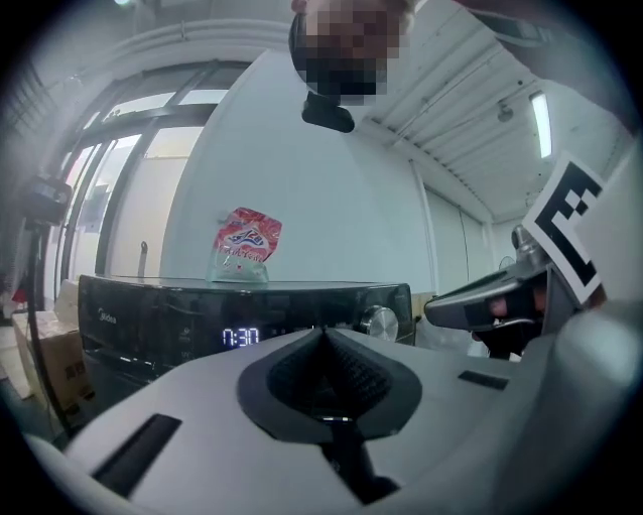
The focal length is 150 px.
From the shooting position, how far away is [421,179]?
1.810 m

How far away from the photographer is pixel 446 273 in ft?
6.737

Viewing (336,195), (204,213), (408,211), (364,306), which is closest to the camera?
(364,306)

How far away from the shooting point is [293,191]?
1.081 meters

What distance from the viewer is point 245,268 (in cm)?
41.1

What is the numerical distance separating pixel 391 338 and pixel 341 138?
1787 mm

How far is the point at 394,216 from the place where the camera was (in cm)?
147.6

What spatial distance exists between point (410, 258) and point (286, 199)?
1.369 meters

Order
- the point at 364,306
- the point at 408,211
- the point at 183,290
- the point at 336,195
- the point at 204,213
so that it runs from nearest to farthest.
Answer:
1. the point at 183,290
2. the point at 364,306
3. the point at 204,213
4. the point at 336,195
5. the point at 408,211

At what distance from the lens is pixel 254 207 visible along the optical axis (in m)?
0.959

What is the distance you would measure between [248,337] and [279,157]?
1.303m

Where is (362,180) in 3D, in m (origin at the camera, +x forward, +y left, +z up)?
(1.364, -0.398, 0.750)

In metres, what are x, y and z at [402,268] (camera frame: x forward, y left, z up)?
(1.430, -0.822, -0.114)

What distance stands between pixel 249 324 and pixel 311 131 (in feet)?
5.512

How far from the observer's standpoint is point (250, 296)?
169mm

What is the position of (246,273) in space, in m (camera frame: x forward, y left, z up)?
(0.412, 0.216, -0.047)

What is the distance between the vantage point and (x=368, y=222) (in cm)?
132.0

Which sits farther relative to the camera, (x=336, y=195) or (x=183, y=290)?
(x=336, y=195)

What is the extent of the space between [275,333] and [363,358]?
0.433 ft

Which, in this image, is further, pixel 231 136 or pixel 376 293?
pixel 231 136

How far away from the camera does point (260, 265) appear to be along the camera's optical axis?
450 mm

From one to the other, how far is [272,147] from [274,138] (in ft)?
0.374
